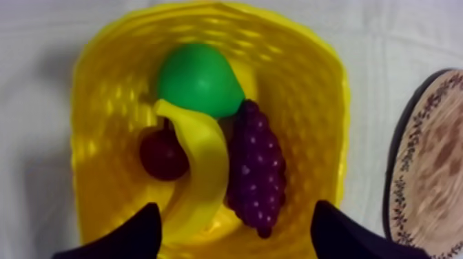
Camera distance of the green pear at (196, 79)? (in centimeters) 21.1 cm
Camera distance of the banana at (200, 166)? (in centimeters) 22.8 cm
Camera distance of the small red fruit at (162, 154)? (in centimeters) 23.4 cm
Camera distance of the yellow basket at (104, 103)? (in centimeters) 19.7 cm
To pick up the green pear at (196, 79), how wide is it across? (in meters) 0.077 m
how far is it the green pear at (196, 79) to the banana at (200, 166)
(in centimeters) 7.4 cm
